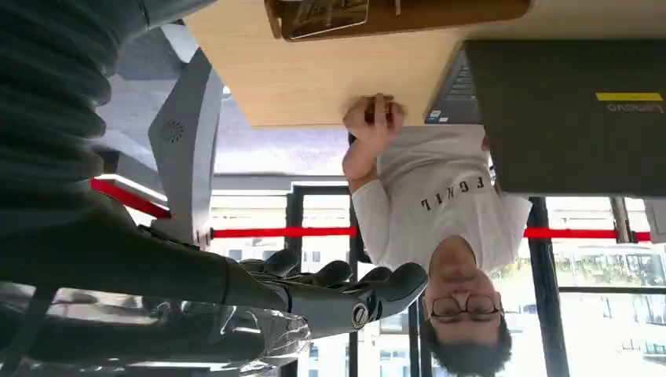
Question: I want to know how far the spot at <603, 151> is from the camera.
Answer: I'd estimate 36.7 centimetres.

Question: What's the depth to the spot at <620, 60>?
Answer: Roughly 44.2 centimetres.

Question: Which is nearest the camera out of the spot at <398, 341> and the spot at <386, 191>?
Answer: Closer: the spot at <386, 191>

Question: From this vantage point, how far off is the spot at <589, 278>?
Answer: 327.9 centimetres, roughly.

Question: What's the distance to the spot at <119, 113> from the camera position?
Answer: Somewhere near 231.2 centimetres.

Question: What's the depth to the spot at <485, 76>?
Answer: Around 43.9 centimetres.

